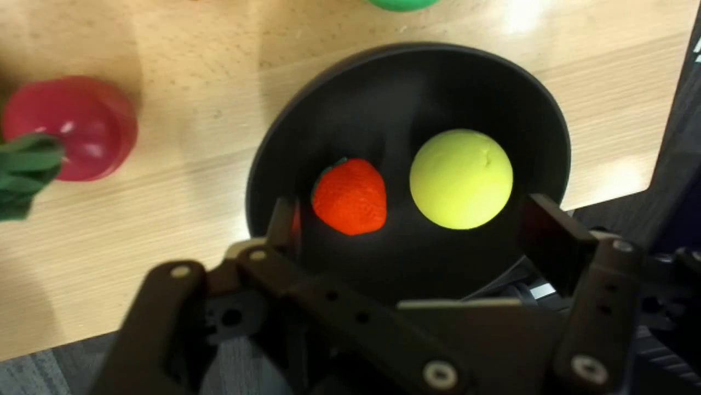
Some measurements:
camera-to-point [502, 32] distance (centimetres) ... 23.1
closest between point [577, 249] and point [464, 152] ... point [577, 249]
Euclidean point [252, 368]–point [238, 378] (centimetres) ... 9.1
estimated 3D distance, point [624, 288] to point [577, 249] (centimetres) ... 3.4
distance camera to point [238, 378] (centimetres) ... 181.7
